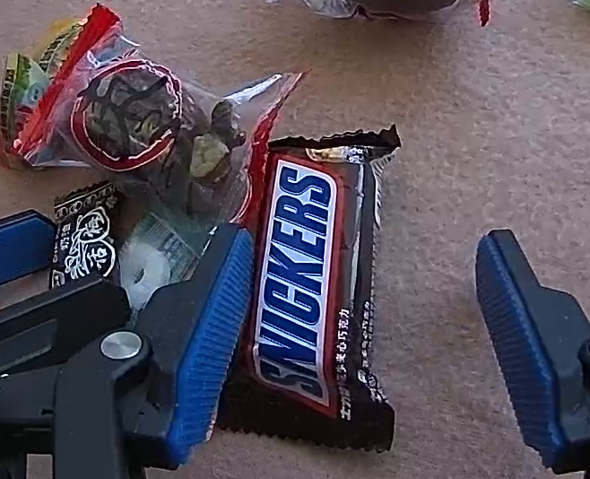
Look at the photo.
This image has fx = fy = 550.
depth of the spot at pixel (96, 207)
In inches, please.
6.1
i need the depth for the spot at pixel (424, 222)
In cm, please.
13.7
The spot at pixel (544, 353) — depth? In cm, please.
8.0
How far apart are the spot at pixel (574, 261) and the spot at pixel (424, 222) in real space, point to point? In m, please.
0.039
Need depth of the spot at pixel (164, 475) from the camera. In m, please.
0.130
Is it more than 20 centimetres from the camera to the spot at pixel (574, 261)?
No
